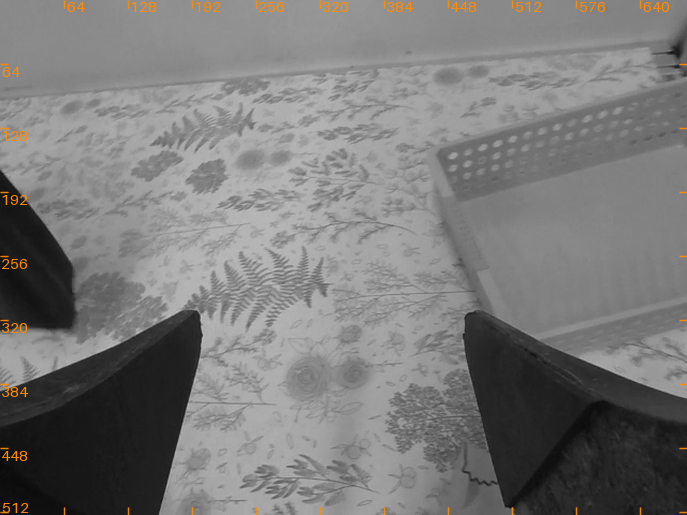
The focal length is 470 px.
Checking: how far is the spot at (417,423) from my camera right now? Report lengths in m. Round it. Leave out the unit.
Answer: 0.38
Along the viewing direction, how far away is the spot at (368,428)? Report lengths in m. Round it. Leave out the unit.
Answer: 0.39
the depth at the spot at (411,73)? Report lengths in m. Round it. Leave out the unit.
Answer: 0.66
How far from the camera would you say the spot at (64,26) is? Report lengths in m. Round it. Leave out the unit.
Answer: 0.71
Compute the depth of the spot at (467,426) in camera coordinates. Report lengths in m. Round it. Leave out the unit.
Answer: 0.38
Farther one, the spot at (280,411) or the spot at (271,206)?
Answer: spot at (271,206)
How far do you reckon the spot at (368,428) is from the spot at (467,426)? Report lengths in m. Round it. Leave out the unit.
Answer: 0.08
